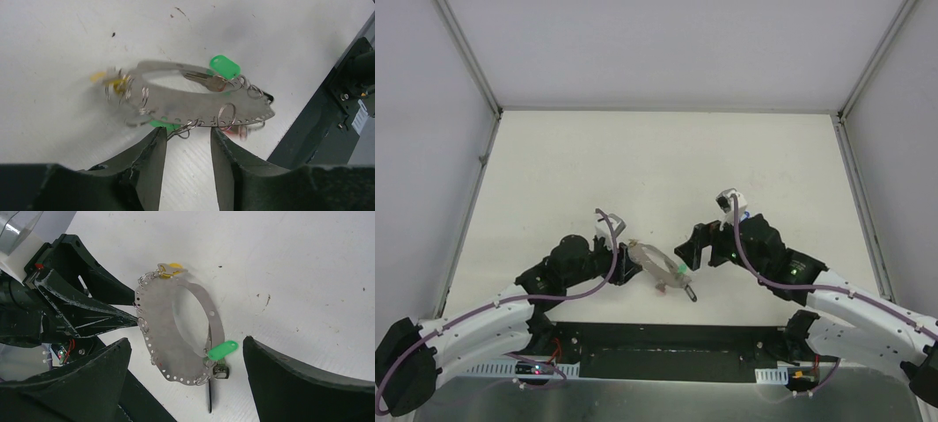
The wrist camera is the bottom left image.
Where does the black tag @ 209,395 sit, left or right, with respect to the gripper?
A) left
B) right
B
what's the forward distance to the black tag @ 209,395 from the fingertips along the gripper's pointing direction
8 mm.
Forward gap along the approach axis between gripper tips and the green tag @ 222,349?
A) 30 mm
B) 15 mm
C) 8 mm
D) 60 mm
D
